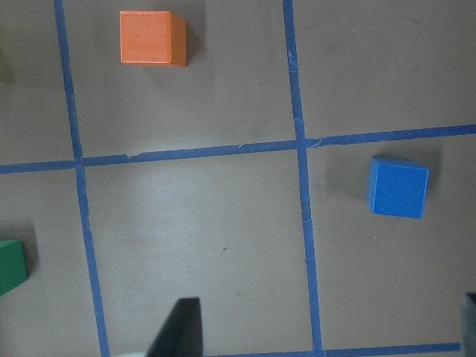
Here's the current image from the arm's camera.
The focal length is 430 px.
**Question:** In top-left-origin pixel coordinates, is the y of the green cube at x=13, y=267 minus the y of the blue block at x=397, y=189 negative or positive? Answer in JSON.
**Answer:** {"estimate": "positive"}

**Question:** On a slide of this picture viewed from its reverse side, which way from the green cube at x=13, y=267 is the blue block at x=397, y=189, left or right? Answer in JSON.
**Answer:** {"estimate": "left"}

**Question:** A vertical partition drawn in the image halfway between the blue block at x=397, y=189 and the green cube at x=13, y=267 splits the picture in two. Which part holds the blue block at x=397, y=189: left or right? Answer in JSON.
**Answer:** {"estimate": "right"}

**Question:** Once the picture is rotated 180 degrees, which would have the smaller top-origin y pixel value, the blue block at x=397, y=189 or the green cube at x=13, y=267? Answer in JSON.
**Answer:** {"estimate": "the green cube"}

